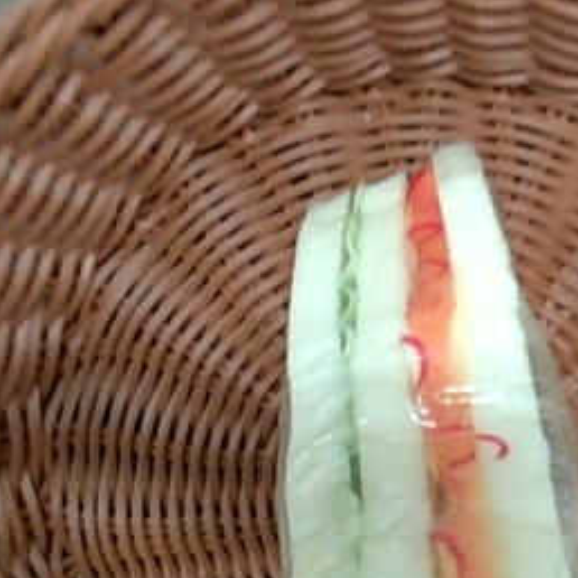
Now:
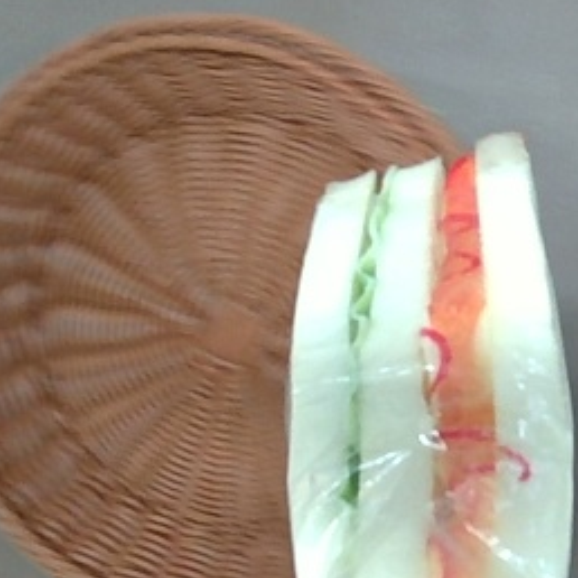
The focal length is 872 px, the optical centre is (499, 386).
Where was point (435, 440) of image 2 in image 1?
moved
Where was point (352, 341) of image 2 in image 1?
moved
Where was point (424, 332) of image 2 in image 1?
moved
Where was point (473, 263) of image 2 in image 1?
moved
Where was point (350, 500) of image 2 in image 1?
moved
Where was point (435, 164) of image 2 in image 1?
moved
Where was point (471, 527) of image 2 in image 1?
moved
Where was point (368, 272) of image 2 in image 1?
moved
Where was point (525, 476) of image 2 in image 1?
moved
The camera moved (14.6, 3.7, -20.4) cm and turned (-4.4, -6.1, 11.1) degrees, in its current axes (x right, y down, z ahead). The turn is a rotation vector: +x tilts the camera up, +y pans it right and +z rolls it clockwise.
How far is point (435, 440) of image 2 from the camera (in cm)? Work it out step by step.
Same point in image 1: it moved, so can't triangulate
Estimated depth ≈ 15.2 cm
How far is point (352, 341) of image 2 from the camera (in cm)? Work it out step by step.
Same point in image 1: it moved, so can't triangulate
Estimated depth ≈ 16.3 cm
